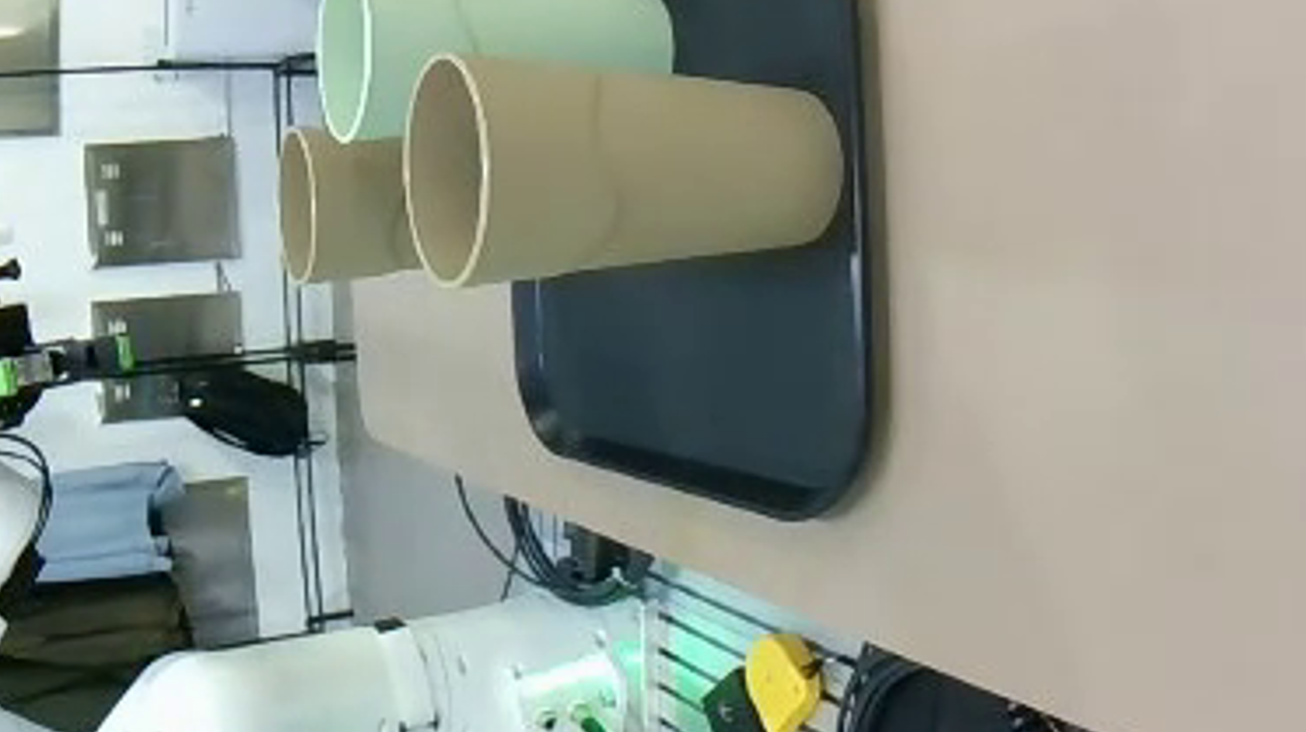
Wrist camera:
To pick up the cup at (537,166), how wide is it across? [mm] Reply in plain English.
The real width of the cup at (537,166) is roughly 70 millimetres.

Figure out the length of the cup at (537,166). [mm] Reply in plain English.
The estimate for the length of the cup at (537,166) is 172 millimetres.

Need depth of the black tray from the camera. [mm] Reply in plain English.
The camera is separated from the black tray by 597 millimetres.

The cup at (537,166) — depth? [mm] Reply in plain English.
The cup at (537,166) lies at roughly 423 millimetres from the camera.

